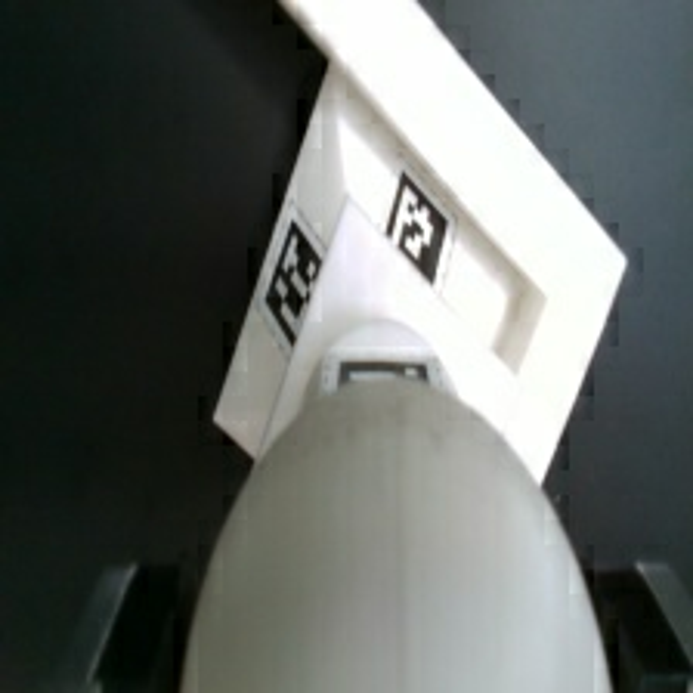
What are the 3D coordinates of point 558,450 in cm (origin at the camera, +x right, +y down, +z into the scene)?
(8.6, 2.6, 20.3)

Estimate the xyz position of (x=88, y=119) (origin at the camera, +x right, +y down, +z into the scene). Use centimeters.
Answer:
(-9.5, -4.5, 17.6)

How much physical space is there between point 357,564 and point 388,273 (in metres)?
0.070

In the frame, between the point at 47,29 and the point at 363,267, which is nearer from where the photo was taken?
the point at 363,267

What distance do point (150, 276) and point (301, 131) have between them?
0.065m

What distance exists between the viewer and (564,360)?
0.549 ft

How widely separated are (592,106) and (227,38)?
5.37 inches

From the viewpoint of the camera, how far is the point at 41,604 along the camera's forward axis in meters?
0.200

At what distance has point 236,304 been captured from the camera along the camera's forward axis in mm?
188

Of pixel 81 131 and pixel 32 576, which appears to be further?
pixel 32 576

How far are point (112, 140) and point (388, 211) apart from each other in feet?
0.331

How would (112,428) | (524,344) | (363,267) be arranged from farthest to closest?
(112,428) → (524,344) → (363,267)

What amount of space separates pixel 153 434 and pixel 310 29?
108 mm

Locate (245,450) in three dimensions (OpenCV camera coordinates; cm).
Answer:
(-4.0, 2.3, 18.6)

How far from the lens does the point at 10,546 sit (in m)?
0.196

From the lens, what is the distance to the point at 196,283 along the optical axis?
18.6cm

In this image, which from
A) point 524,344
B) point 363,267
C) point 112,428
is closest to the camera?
point 363,267

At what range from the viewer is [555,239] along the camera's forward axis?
16.1 centimetres

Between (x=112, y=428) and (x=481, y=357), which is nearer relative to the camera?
(x=481, y=357)

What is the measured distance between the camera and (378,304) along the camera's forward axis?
12.7 centimetres

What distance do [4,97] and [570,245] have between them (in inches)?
7.82

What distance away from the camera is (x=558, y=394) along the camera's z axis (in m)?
0.169

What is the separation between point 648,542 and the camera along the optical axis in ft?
0.693
